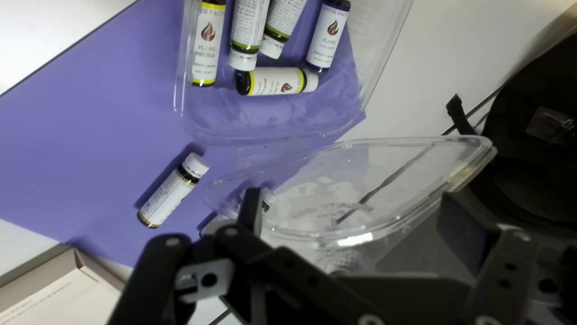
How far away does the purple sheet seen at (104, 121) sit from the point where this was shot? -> 24.9 centimeters
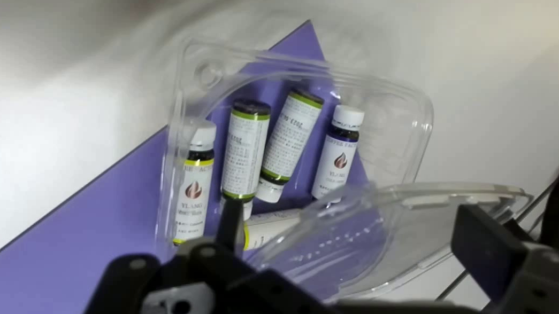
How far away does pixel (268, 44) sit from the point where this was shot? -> 25.3 centimeters
